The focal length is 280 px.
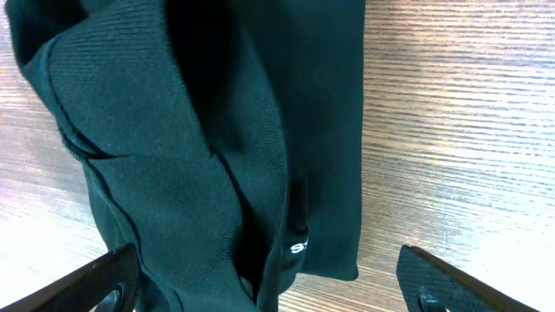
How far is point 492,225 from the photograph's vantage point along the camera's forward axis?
0.153 meters

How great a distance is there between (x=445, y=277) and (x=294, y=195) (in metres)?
0.102

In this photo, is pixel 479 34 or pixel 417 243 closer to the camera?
pixel 479 34

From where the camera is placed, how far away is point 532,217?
0.145 meters

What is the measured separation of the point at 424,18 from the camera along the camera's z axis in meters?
0.127

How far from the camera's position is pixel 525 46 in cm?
11.9

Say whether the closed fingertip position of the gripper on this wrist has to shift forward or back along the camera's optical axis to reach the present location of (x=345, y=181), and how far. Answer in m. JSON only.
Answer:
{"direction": "forward", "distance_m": 0.069}

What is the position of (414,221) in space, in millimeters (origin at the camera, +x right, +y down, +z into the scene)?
(84, 40, 168)

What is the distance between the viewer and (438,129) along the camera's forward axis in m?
0.143

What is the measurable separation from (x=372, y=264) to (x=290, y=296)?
0.259 feet

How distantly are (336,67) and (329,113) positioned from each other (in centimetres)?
2.4

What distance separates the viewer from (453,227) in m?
0.161

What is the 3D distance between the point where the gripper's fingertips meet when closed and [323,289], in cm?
14.3

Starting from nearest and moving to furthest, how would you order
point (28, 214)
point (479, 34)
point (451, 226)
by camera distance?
1. point (479, 34)
2. point (451, 226)
3. point (28, 214)

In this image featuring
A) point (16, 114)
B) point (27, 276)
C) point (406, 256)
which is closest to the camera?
point (406, 256)

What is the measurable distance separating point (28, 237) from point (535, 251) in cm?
49.7

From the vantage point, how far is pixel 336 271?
18.3cm

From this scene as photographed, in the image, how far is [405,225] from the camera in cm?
17.1

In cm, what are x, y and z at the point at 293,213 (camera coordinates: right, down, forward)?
(1.1, 3.5, 16.9)

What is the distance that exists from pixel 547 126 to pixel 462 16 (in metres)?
0.064

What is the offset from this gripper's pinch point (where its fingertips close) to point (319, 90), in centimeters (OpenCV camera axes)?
(2.4, -6.9, 5.4)

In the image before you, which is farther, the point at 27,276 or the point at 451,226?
the point at 27,276

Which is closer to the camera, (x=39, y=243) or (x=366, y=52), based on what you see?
(x=366, y=52)

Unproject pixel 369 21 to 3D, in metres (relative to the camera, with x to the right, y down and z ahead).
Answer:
(0.046, -0.065, 0.135)

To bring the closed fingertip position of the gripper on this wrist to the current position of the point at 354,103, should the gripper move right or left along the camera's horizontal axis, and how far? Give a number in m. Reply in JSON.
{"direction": "right", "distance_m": 0.042}

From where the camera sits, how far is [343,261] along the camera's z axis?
0.590ft
